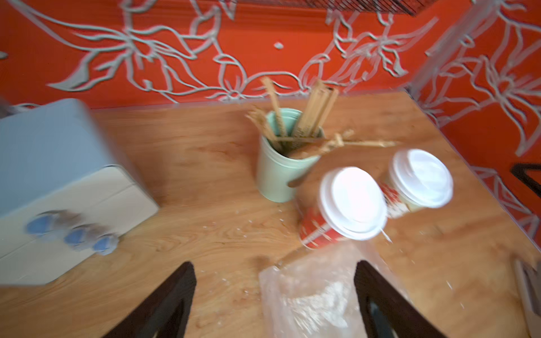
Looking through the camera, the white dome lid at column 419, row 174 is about 26.8 cm away.
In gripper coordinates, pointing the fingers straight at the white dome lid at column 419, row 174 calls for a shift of 20.7 cm to the right and 4.6 cm down.
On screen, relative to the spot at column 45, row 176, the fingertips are lower.
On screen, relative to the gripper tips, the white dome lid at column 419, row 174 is higher.
